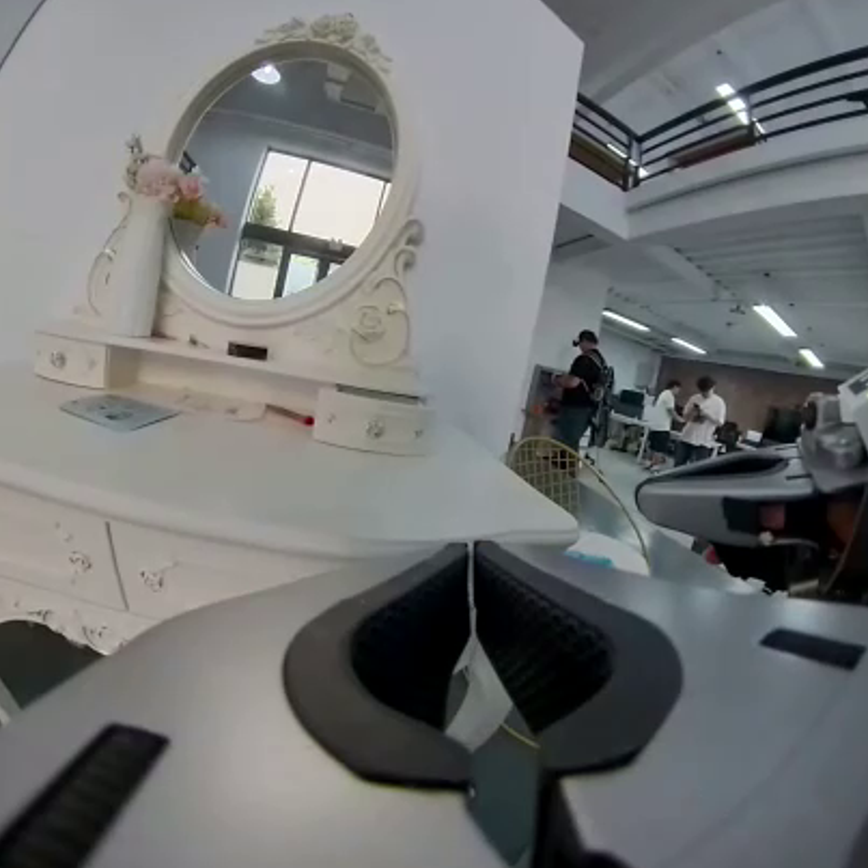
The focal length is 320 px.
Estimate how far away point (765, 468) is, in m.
0.148
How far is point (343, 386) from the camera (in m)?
0.499
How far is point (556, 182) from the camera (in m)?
0.751
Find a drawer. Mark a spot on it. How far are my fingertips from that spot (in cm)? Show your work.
Where the fingertips would meet: pixel (493, 543), depth ≈ 11.0 cm
Drawer: pixel (371, 418), depth ≈ 44.2 cm
Ahead = object depth - fingertip depth = 44.2 - 11.0 = 33.2 cm
Right of the fingertips ≈ -14.7 cm
Down from the fingertips ≈ -2.0 cm
Straight-line distance = sqrt(ahead^2 + right^2 + down^2) = sqrt(33.2^2 + (-14.7)^2 + (-2.0)^2) = 36.4 cm
